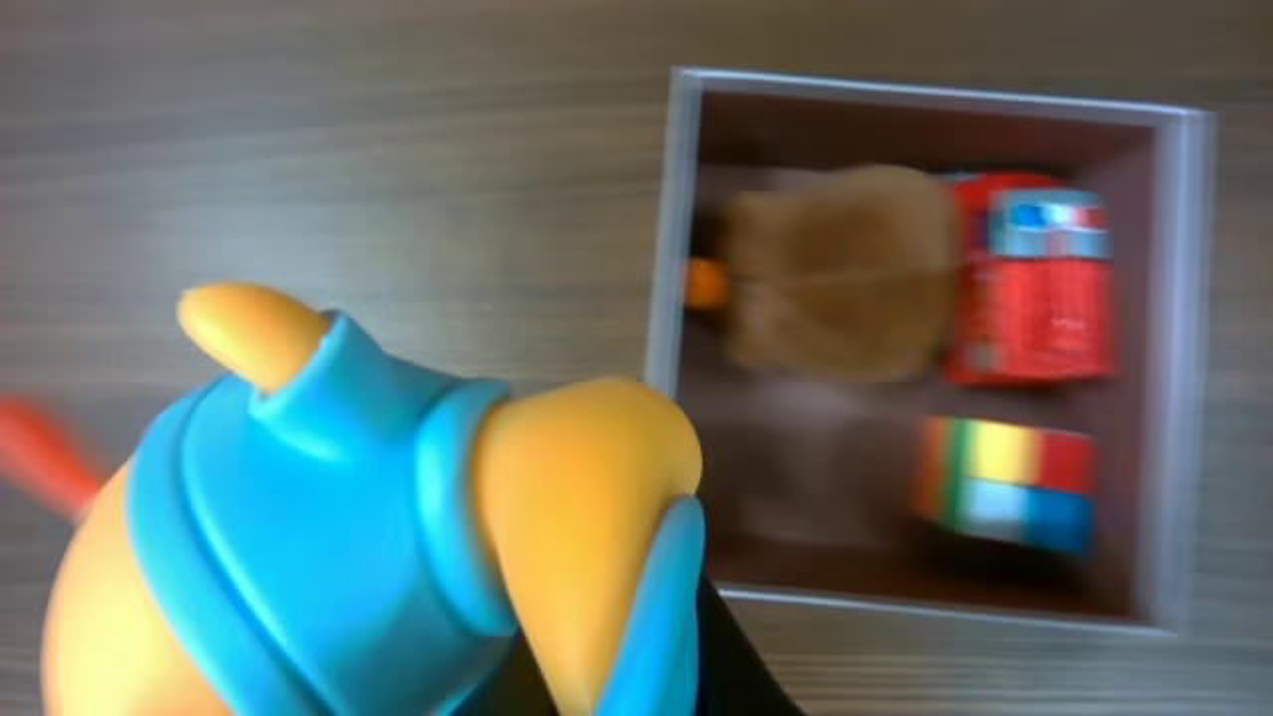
If the image were cropped to keep only x >= width / 2, would the colour cube at (x=1005, y=474) be cut out?
no

Is the colour cube at (x=1005, y=474) lost if only the right half of the frame is kept?
no

Would tapping the brown plush from the right move it closer to the middle of the image?
yes

